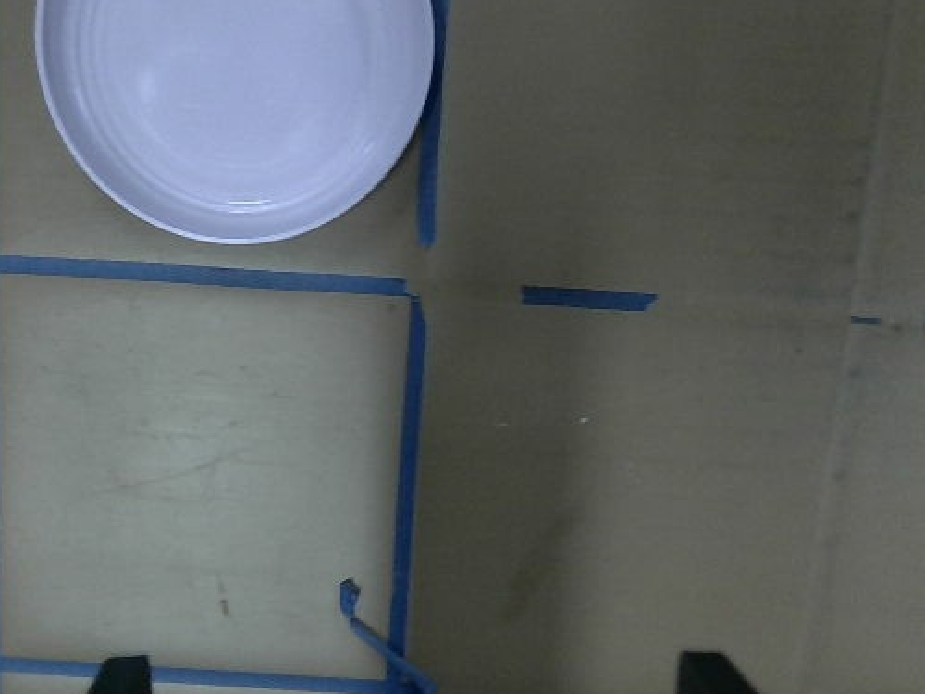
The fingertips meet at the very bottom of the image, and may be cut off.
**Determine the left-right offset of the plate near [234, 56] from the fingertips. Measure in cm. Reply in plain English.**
Roughly 7.5 cm left for the plate.

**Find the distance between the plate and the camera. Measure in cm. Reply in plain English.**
44.9 cm or so.

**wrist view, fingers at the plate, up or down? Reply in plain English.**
Camera frame says up.

